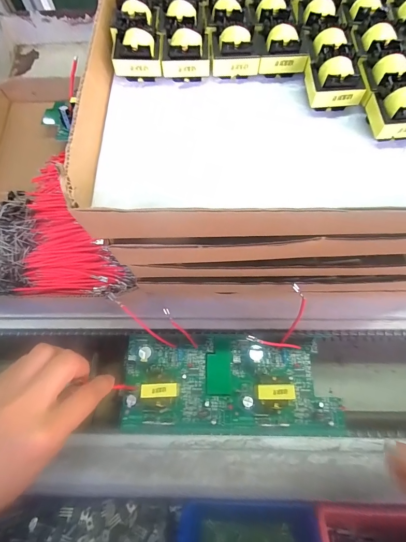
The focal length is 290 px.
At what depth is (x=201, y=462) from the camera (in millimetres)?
266

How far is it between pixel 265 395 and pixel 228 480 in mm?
82

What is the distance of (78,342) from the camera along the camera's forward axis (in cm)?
42.1

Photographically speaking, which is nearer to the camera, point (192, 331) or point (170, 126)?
point (170, 126)

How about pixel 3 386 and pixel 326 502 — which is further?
pixel 326 502

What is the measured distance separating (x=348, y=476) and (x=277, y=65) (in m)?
0.341

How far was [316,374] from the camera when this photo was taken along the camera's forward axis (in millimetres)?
402

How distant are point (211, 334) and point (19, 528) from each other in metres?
0.262

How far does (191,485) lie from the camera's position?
0.858 feet

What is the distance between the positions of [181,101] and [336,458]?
334 mm

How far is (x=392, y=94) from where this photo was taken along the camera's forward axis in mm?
189

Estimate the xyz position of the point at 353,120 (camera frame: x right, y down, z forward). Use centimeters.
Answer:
(10.9, -10.9, 21.2)

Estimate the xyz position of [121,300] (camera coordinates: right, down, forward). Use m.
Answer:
(-0.083, 0.030, 0.301)

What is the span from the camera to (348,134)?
21.1 centimetres

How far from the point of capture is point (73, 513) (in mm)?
290

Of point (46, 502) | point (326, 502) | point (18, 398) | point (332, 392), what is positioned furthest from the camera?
point (332, 392)

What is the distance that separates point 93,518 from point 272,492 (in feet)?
0.592

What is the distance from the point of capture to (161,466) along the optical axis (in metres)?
0.269

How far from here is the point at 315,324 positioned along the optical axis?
1.051 feet

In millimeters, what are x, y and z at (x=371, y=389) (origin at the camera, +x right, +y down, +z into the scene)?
(224, 158, 390)

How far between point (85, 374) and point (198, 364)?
117 mm

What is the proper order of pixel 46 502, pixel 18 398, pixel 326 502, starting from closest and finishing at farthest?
pixel 18 398
pixel 326 502
pixel 46 502

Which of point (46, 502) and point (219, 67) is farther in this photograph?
point (46, 502)
